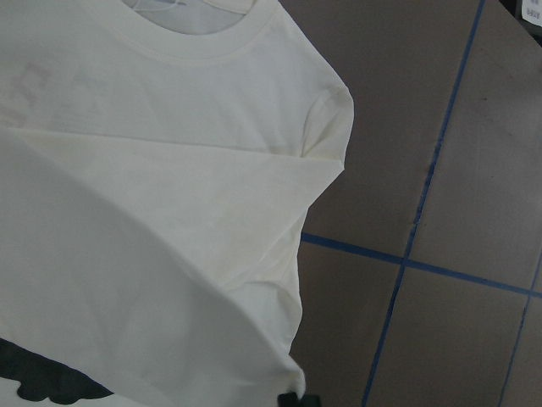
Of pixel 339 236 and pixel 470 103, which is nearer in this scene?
pixel 339 236

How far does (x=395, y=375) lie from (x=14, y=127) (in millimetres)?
552

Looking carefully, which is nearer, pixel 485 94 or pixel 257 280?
pixel 257 280

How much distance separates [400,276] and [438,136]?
0.657 feet

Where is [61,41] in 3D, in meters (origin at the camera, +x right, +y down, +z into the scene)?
(-0.155, -0.121, 0.290)

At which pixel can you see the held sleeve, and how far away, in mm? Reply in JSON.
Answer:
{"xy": [128, 281], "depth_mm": 200}

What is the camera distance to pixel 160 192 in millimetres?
344

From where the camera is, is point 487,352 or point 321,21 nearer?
point 321,21

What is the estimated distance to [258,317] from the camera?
41.3 centimetres

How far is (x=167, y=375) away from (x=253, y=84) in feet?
0.894

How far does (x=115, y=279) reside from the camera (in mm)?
200

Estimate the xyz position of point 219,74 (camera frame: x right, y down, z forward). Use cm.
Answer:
(-4.7, -12.0, 36.0)

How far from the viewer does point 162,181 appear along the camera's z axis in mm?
343

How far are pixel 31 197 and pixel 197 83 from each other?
0.638 feet

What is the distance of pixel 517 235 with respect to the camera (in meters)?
0.706

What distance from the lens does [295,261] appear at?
0.421 m

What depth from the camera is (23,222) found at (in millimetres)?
197

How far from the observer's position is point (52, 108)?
0.292m

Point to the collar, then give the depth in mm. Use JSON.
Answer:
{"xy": [196, 47], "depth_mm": 345}
